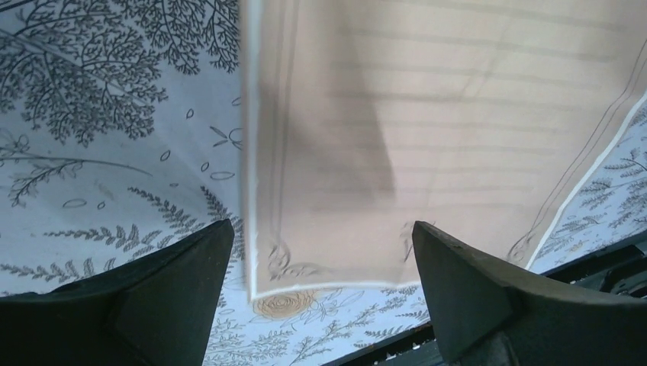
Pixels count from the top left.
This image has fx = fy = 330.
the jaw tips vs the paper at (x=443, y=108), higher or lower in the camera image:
lower
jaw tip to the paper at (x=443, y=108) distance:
77 mm
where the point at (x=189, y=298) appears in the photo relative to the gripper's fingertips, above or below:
below
